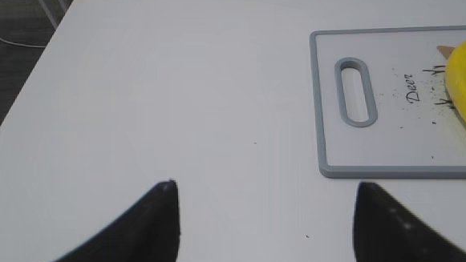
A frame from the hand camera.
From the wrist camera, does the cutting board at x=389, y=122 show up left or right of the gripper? right
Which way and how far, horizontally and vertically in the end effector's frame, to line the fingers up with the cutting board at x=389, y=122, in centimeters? 13.8 centimeters to the right / 9.4 centimeters down
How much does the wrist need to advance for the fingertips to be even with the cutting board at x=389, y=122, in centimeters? 29.4 centimeters
